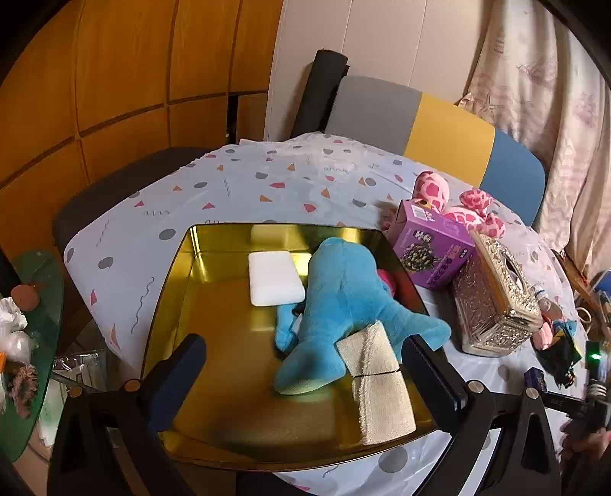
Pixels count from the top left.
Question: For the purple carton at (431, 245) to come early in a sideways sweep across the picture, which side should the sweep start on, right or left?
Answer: right

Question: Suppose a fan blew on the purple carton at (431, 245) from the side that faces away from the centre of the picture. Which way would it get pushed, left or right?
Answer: left

